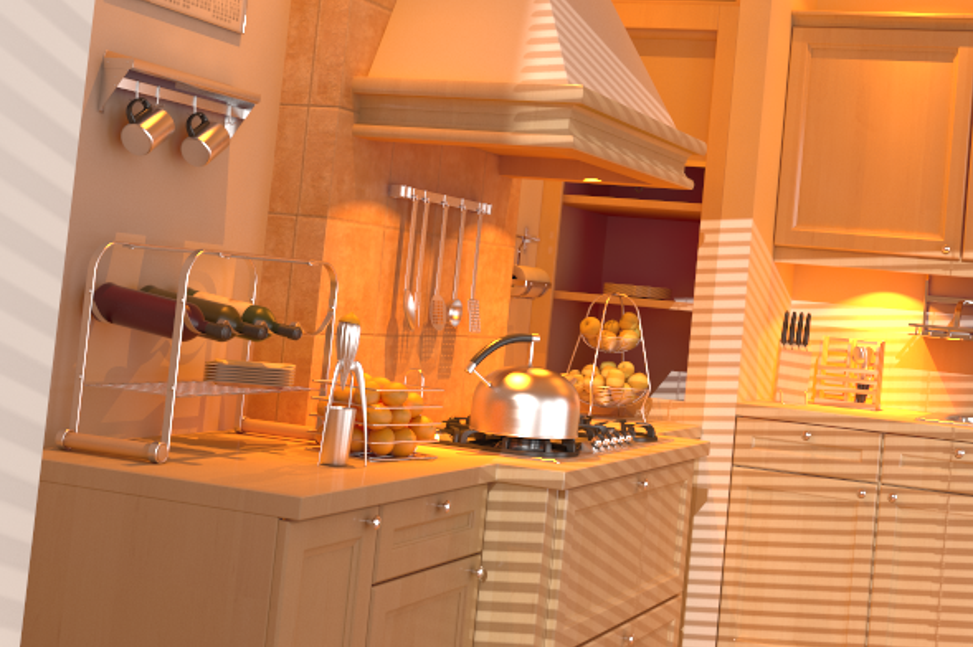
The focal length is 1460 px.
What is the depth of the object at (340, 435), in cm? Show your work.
Edge pixels: (342, 406), (332, 465)
Real size ≈ 11.4 cm
Apparent size = √((342 − 332)² + (465 − 406)²) = 60 px
Distance = focal length × real size ÷ apparent size = 1460 × 11.4 ÷ 60 = 277.4 cm
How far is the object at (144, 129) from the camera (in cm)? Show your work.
Edge pixels: (163, 108), (124, 147)
Real size ≈ 10.4 cm
Apparent size = √((163 − 124)² + (147 − 108)²) = 55 px
Distance = focal length × real size ÷ apparent size = 1460 × 10.4 ÷ 55 = 276.1 cm
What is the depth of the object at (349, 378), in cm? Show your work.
Edge pixels: (354, 317), (334, 466)
Real size ≈ 28.2 cm
Apparent size = √((354 − 334)² + (466 − 317)²) = 150 px
Distance = focal length × real size ÷ apparent size = 1460 × 28.2 ÷ 150 = 274.5 cm
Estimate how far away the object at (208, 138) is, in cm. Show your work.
Edge pixels: (203, 111), (203, 165)
Real size ≈ 10.8 cm
Apparent size = 165 − 111 = 54 px
Distance = focal length × real size ÷ apparent size = 1460 × 10.8 ÷ 54 = 292.0 cm
